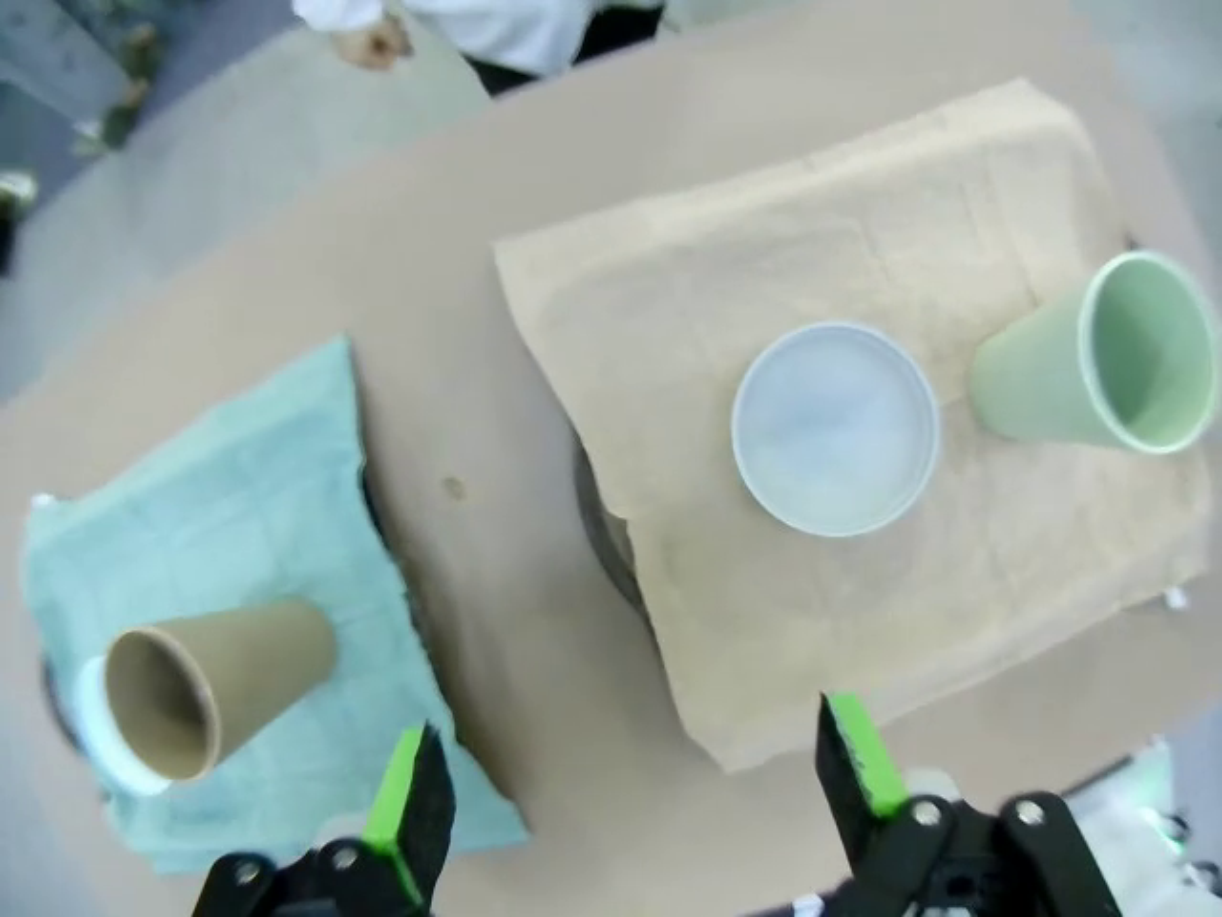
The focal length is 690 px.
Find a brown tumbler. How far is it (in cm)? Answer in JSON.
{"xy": [212, 684], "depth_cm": 27.7}
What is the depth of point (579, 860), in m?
0.440
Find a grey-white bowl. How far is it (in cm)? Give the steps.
Location: (837, 426)
Endpoints: (836, 323), (836, 537)
Size in the image = 537 - 323 = 214 px
True size ~ 12.1 cm
Distance from the camera = focal length * true size / size in the image = 690 * 12.1 / 214 = 39.0 cm
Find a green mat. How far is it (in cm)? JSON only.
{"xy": [231, 516], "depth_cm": 41.6}
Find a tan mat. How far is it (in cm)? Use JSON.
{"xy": [898, 285], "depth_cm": 39.3}
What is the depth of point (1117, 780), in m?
0.437
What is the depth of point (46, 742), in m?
0.444
